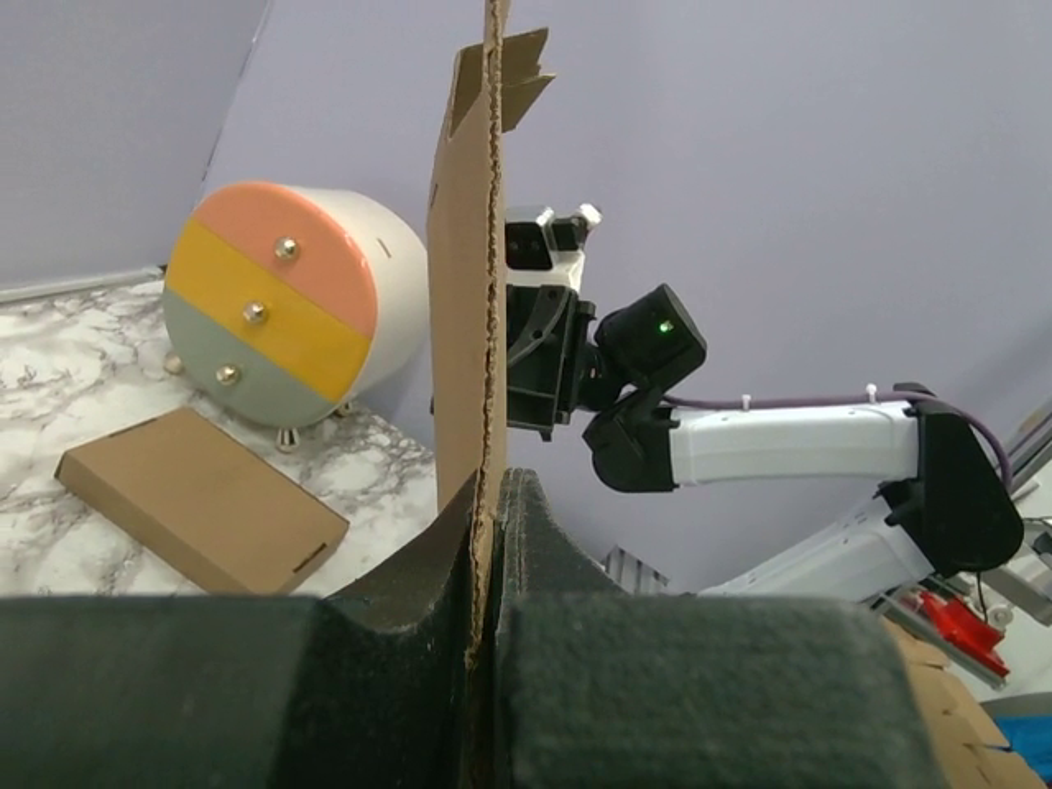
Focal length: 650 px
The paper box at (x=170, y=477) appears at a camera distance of 21.3 inches.
